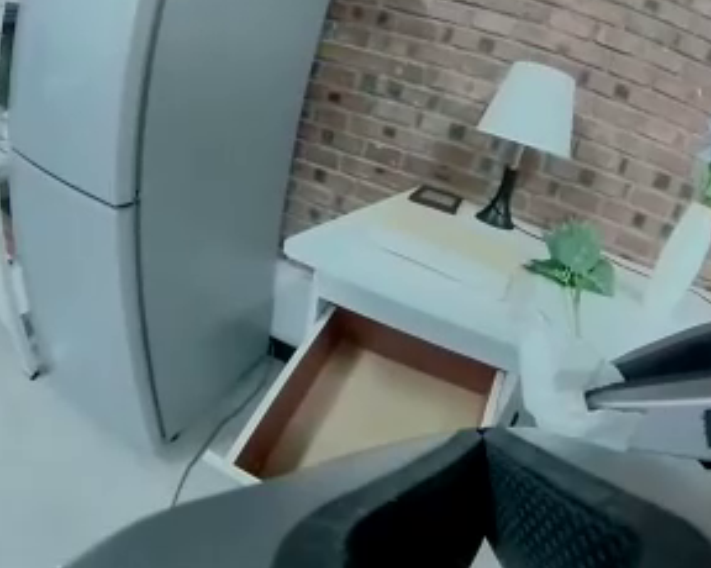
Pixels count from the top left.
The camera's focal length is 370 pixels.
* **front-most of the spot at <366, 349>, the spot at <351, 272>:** spot at <351, 272>
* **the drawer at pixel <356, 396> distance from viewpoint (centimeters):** 62
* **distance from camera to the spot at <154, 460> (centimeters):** 95
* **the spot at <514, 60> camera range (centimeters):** 77
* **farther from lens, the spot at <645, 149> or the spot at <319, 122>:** spot at <319, 122>
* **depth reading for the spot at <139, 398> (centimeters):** 84
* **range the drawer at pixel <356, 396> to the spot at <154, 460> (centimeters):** 69
